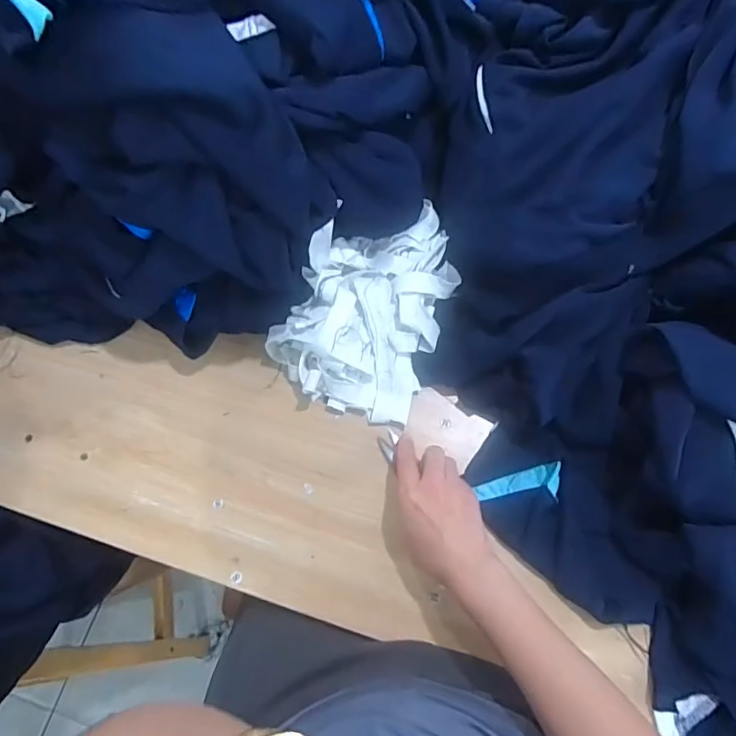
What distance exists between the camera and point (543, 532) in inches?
18.81

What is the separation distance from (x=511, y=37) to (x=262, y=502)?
21.72 inches

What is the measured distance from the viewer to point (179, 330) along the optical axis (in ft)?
1.696

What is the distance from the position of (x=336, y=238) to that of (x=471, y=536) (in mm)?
319

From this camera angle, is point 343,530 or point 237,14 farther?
point 343,530

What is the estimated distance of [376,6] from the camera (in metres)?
0.459

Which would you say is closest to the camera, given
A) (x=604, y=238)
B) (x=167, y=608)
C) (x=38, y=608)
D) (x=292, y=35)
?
(x=292, y=35)

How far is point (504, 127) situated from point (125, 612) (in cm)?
129.2

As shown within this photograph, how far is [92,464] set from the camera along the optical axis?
52.5 centimetres

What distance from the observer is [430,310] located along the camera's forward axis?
21.71 inches

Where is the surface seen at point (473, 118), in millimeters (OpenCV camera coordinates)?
(113, -263, 546)

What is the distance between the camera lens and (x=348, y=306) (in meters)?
0.522

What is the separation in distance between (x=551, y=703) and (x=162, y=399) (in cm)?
45.9

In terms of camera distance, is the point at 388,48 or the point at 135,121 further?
the point at 388,48

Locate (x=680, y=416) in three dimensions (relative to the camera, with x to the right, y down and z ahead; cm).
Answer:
(27.0, 4.4, 42.8)

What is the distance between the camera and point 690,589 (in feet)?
1.410

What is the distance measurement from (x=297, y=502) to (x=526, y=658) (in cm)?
25.4

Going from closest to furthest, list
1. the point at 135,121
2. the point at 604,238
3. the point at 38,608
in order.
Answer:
the point at 135,121 < the point at 604,238 < the point at 38,608

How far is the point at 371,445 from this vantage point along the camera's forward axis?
530mm

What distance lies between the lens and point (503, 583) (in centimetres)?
39.8

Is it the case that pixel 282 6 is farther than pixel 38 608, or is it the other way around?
pixel 38 608

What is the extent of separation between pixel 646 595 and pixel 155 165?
569 millimetres

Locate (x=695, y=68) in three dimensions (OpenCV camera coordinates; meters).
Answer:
(0.302, -0.273, 0.470)
